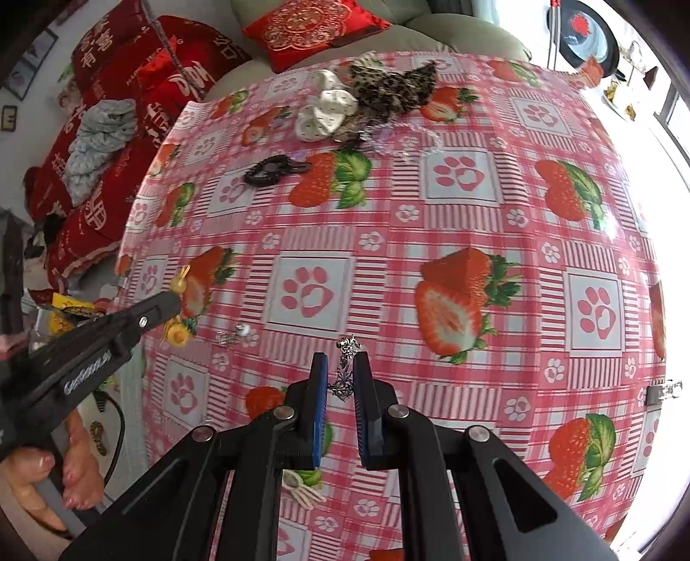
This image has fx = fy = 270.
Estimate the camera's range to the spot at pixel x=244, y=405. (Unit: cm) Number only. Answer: 21.0
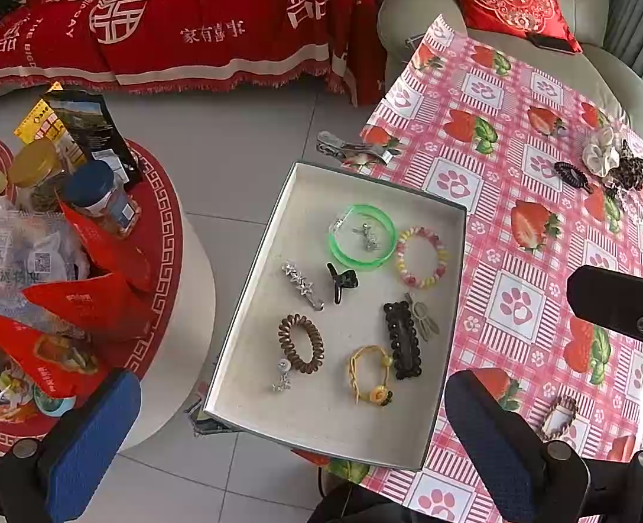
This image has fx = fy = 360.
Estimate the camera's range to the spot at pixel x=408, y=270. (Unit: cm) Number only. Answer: 39.4
